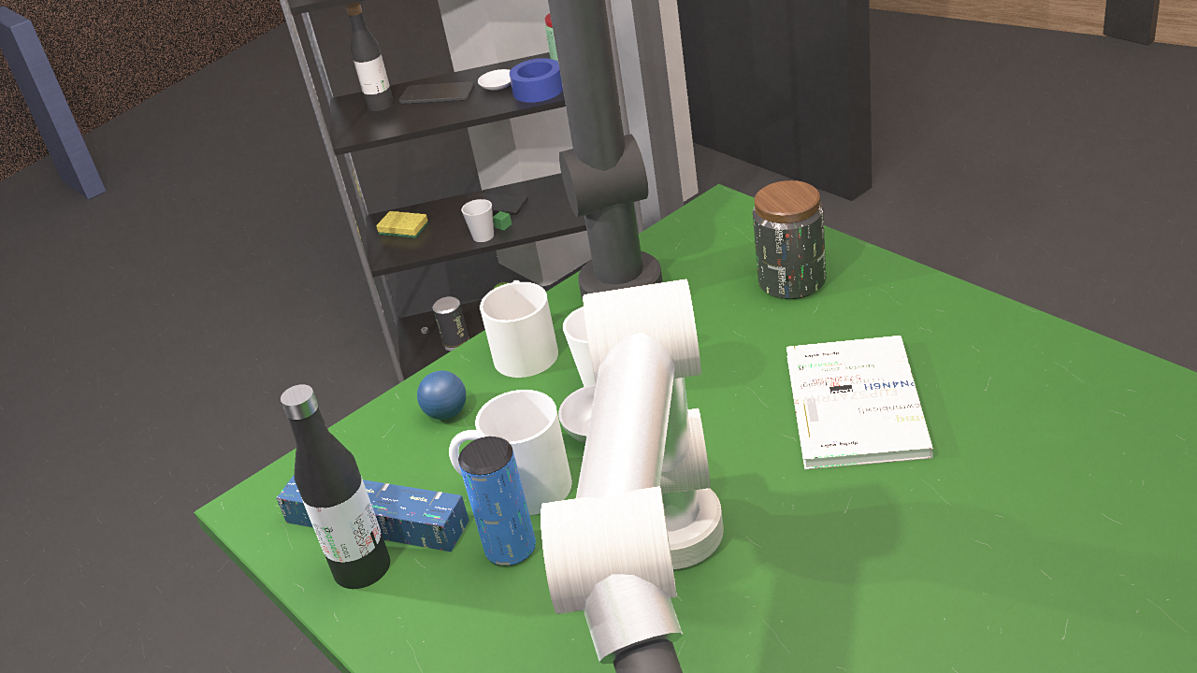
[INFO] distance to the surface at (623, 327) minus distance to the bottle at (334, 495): -0.23 meters
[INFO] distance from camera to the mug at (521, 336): 1.45 meters
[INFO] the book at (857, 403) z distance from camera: 1.34 meters
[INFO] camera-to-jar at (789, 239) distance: 1.47 meters
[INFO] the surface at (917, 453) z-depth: 1.28 meters
